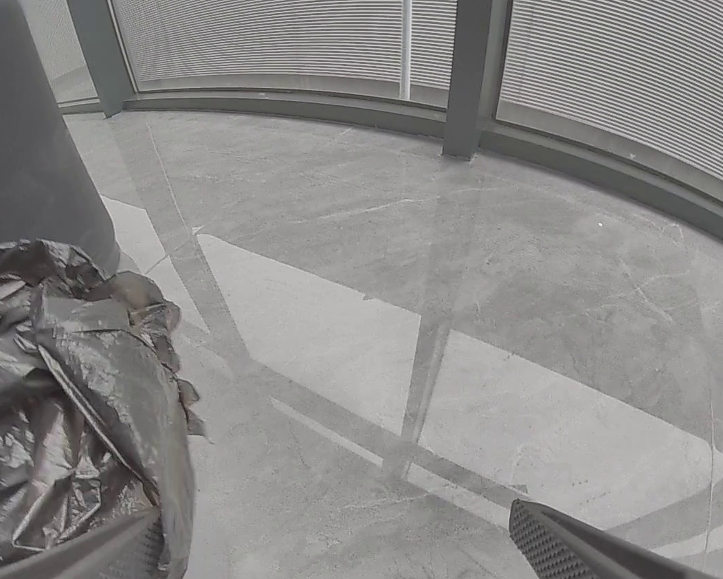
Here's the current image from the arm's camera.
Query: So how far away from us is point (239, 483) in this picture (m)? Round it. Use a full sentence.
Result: The camera sees point (239, 483) at a depth of 0.28m.
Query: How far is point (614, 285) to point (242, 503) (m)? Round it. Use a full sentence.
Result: The Euclidean distance from point (614, 285) to point (242, 503) measures 0.55m.
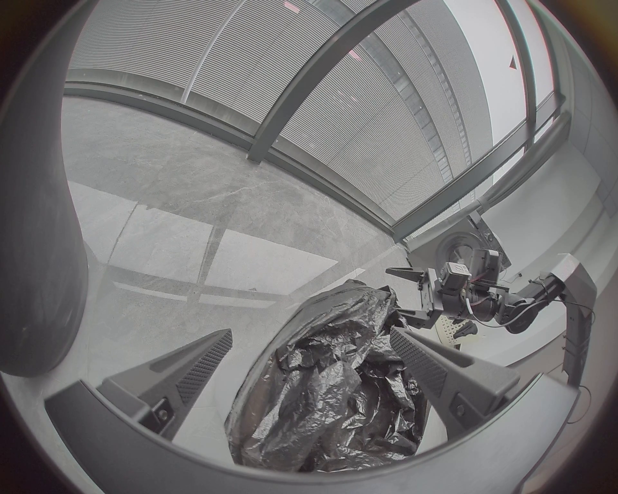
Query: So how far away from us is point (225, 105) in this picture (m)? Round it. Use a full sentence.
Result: The camera sees point (225, 105) at a depth of 0.56m.
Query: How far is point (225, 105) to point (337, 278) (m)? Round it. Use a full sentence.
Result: The Euclidean distance from point (225, 105) to point (337, 278) measures 0.90m.
